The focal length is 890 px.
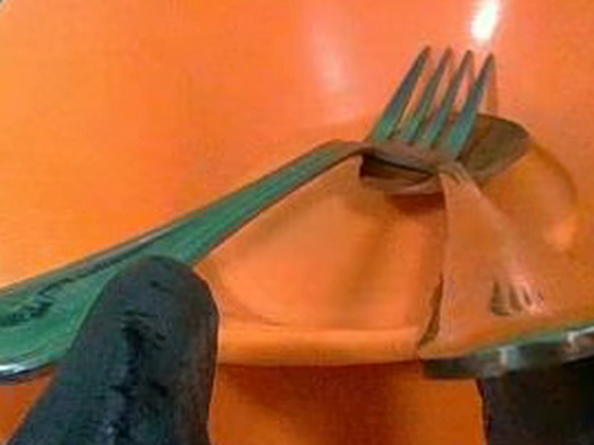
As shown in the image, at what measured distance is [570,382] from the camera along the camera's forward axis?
75 mm

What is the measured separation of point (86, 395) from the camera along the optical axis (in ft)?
0.230

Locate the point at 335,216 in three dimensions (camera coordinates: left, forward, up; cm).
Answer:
(-0.9, 21.2, 0.1)

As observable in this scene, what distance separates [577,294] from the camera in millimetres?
77

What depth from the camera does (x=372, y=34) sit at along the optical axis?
0.784 ft

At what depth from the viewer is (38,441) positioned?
66 mm

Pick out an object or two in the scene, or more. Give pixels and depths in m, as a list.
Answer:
- spoon (520, 300): 0.078 m
- fork (423, 113): 0.225 m

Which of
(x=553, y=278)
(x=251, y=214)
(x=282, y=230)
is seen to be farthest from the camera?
(x=282, y=230)

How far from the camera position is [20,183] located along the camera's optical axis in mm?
182

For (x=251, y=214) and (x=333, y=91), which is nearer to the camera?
(x=251, y=214)

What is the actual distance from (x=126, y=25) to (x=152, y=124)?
0.027 m

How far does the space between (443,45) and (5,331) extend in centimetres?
15.6

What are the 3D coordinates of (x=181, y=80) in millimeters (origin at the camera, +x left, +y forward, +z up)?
(30, 231, 37)

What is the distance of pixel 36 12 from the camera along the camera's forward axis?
21.8 cm

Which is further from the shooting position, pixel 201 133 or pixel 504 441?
pixel 201 133

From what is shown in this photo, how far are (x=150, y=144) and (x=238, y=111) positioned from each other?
1.07 inches

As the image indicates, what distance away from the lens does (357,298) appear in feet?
0.617

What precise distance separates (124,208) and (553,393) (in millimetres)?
143
